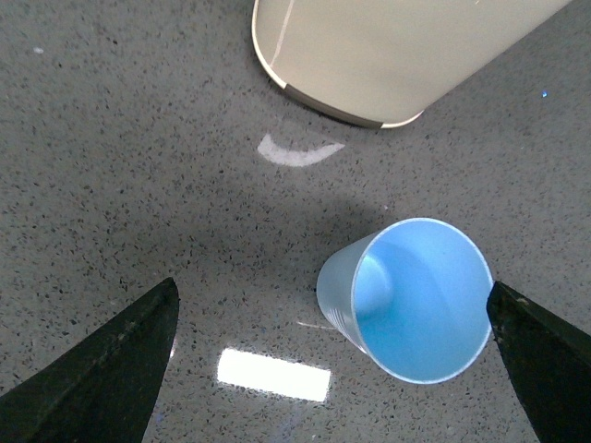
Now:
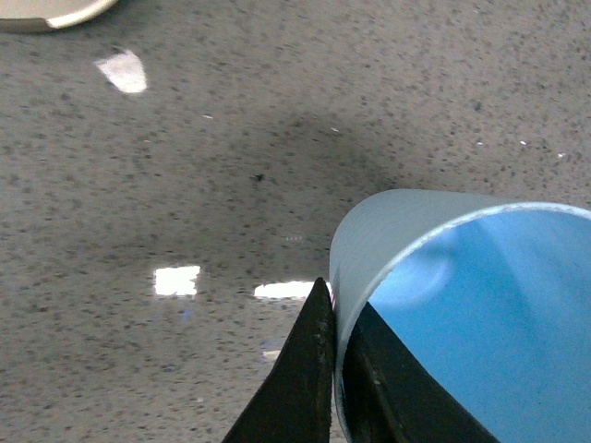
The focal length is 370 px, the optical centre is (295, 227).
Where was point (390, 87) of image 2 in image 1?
[525, 196]
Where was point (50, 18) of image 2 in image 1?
[385, 124]
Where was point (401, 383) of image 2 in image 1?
on the gripper
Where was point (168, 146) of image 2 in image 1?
[407, 203]
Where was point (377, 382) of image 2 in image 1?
on the gripper
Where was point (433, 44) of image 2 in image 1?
[548, 177]
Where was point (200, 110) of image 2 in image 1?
[427, 186]
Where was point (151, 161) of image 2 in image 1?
[397, 210]
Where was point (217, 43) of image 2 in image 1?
[439, 152]
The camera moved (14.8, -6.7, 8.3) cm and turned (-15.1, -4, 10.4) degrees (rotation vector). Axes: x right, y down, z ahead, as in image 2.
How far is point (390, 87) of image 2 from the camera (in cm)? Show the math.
In image 1: (525, 196)
Lens distortion: small
With the camera's turn undone = (525, 196) rotated by (15.1, 4, -10.4) degrees = (562, 39)
Disparity in x = 562 − 390 = 172 px
Pixels from centre = 562 − 295 = 267 px
Depth = (focal length × move right − pixels from centre × move ahead) / disparity = (370 × 14.8 − 267 × 8.3) / 172 = (5476 − 2216.1) / 172 = 3259.9 / 172 = 19.0 cm
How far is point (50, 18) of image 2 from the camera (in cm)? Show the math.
In image 1: (385, 124)
Lens distortion: small
With the camera's turn undone = (385, 124) rotated by (15.1, 4, -10.4) degrees = (393, -16)
Disparity in x = 393 − 50 = 343 px
Pixels from centre = 393 − 295 = 98 px
Depth = (focal length × move right − pixels from centre × move ahead) / disparity = (370 × 14.8 − 98 × 8.3) / 343 = (5476 − 813.4) / 343 = 4662.6 / 343 = 13.6 cm
